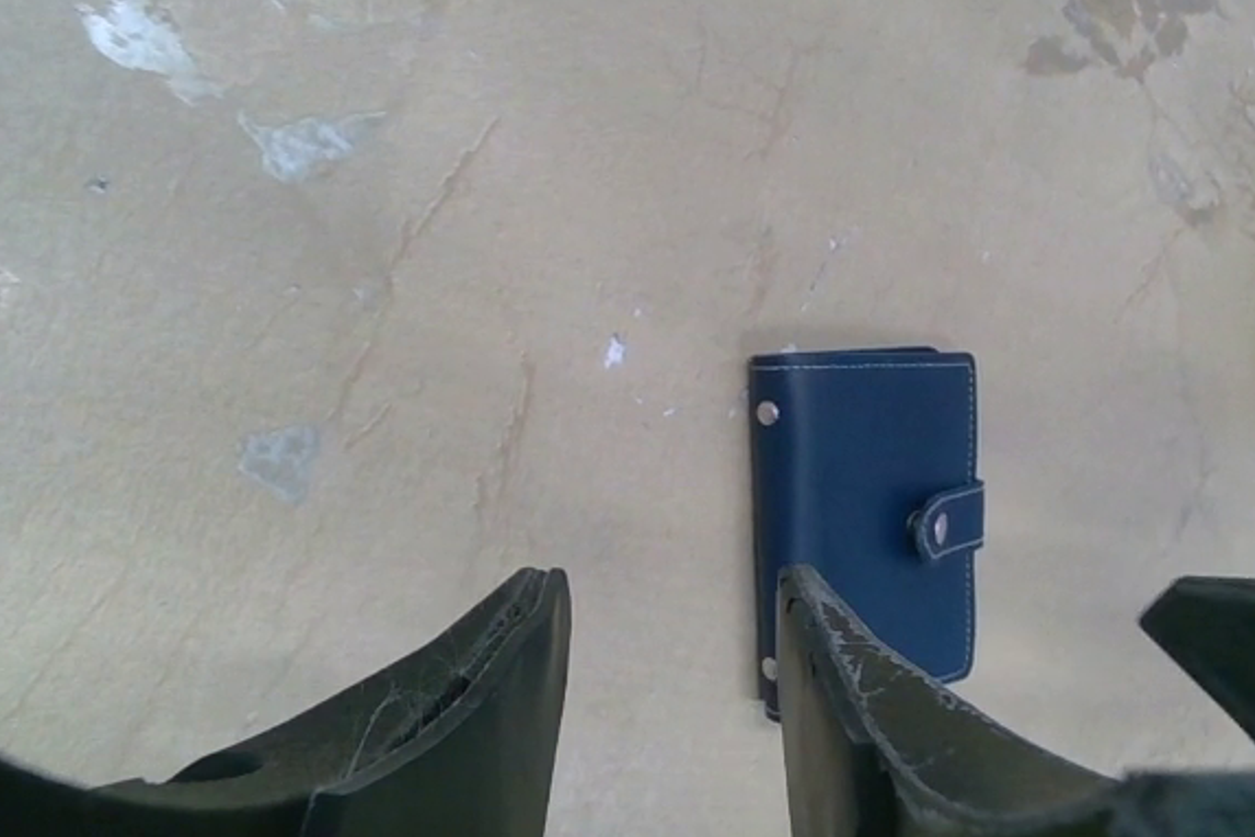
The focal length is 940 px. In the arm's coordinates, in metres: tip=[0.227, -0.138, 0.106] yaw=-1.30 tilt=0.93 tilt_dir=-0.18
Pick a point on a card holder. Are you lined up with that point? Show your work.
Card holder: pixel (864, 415)
Where the gripper would land if lowered straight down: (484, 522)
Offset right in the picture ≈ 0.104 m
Offset up in the picture ≈ 0.027 m
Picture right, in the arm's axes = (cos(yaw), sin(yaw)) = (cos(-1.30), sin(-1.30)) = (0.267, -0.964)
Picture up, in the arm's axes = (-sin(yaw), cos(yaw)) = (0.964, 0.267)
Move = offset right * picture right + offset up * picture up = 0.104 * (0.267, -0.964) + 0.027 * (0.964, 0.267) = (0.054, -0.093) m
Target = tip + move = (0.227, -0.138) + (0.054, -0.093) = (0.281, -0.231) m
Length of the move = sqrt(0.054^2 + (-0.093)^2) = 0.108 m
Lined up (within 0.02 m)? 0.108 >= 0.02, so no
